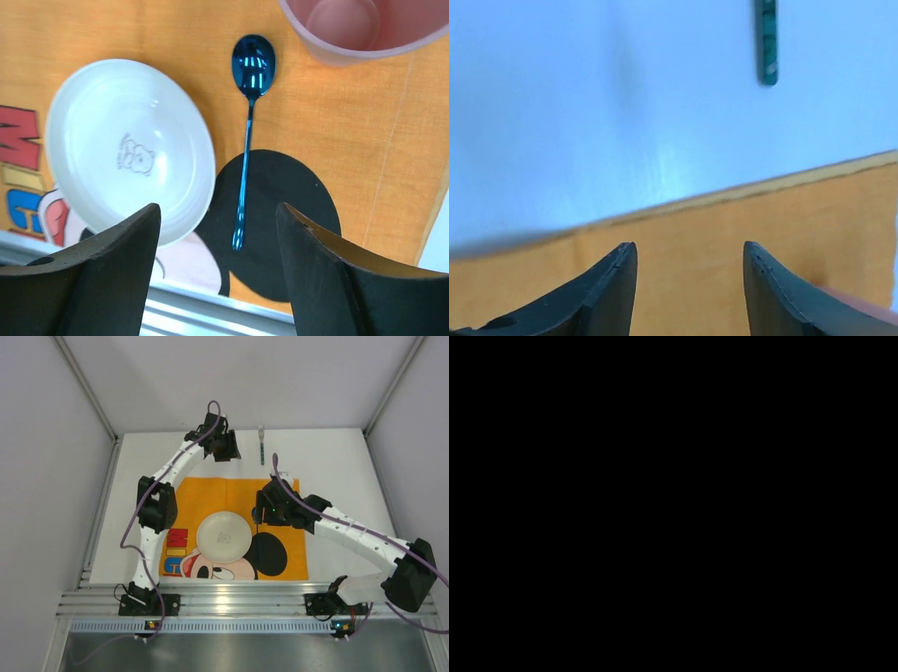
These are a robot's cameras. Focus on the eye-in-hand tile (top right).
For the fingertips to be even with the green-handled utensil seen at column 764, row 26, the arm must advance seventeen centimetres.
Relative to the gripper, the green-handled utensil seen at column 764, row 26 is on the right.
